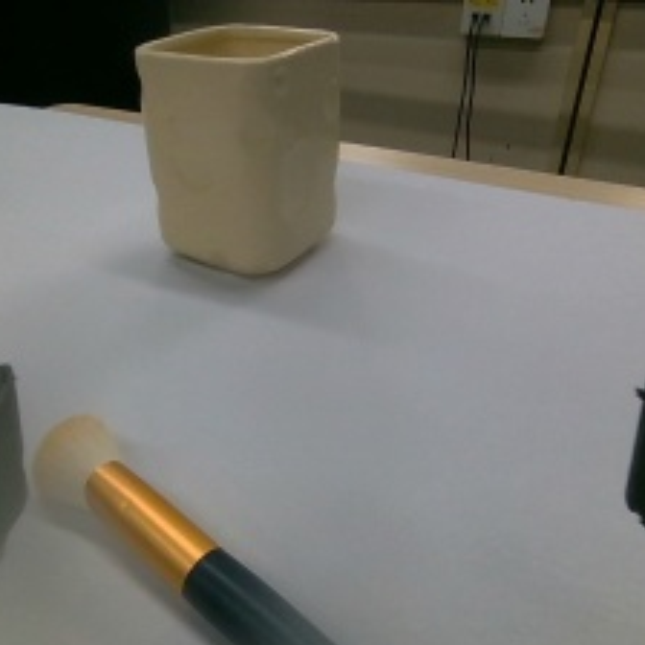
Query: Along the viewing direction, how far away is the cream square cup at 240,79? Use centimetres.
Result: 26 cm
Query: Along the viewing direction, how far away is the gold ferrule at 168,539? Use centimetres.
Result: 17 cm
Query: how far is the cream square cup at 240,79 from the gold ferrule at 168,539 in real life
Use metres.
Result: 0.19 m
